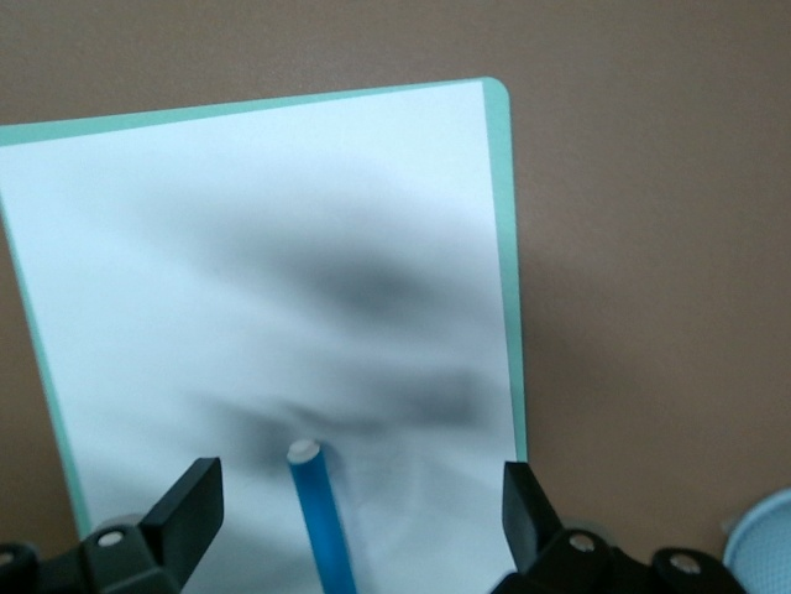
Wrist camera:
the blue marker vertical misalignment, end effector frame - Down by 5.0 centimeters
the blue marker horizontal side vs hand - Left
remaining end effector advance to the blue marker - 4.8 centimeters
